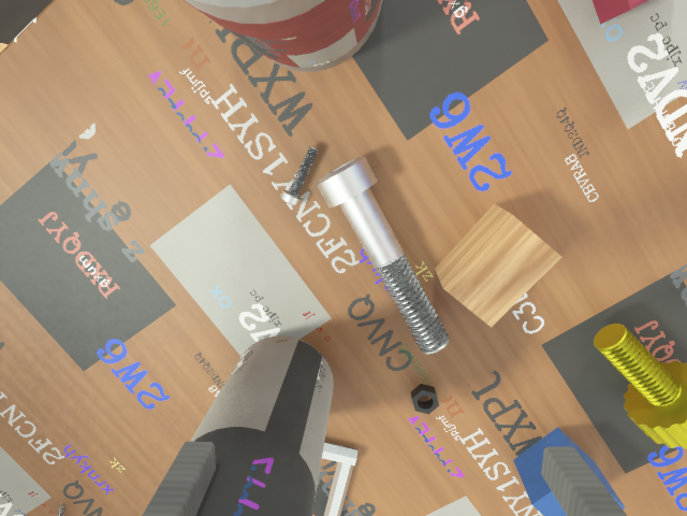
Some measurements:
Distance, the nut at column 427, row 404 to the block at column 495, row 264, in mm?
Roughly 92 mm.
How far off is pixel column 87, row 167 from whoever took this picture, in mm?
Roughly 218 mm.
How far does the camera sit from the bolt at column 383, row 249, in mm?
Roughly 198 mm.
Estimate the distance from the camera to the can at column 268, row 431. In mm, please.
Roughly 160 mm.
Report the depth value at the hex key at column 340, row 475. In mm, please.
Roughly 247 mm.
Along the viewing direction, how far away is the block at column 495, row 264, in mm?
Roughly 187 mm.
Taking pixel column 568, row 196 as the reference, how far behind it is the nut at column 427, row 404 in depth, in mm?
Roughly 31 mm.
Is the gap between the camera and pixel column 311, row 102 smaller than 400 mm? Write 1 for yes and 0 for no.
1
